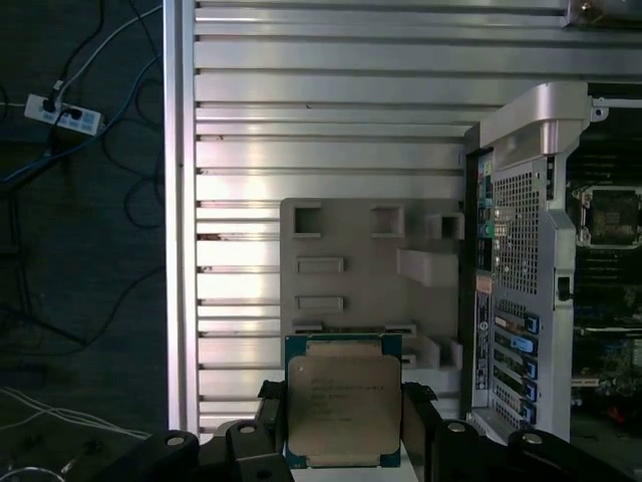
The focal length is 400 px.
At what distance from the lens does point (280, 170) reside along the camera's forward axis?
1.570ft

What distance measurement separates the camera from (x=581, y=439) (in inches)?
16.64

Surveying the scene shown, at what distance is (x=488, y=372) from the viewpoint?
47.4 cm

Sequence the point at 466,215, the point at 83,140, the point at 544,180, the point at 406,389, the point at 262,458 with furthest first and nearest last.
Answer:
the point at 83,140 > the point at 466,215 > the point at 544,180 > the point at 406,389 > the point at 262,458

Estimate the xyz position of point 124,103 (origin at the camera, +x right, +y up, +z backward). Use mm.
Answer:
(-630, 456, -1265)

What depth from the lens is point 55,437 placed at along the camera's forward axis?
1305mm

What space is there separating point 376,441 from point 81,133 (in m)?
1.43

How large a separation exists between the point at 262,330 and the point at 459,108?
36.1cm

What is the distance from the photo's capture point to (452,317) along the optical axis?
1.587ft

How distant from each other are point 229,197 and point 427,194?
9.45 inches

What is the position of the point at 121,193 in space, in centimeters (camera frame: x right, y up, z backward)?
(-64.2, 17.0, -127.1)

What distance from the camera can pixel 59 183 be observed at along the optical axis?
125.6cm

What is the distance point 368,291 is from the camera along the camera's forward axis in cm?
47.8

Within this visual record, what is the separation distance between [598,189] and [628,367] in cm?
21.9

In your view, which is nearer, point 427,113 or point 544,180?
point 544,180

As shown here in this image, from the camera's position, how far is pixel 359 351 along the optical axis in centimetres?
14.7

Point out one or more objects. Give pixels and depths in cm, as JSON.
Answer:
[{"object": "grey plastic holder tray", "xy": [351, 251], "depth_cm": 47.5}, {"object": "cpu", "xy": [343, 407], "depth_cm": 14.3}]

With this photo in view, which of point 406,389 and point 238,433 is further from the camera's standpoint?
point 406,389
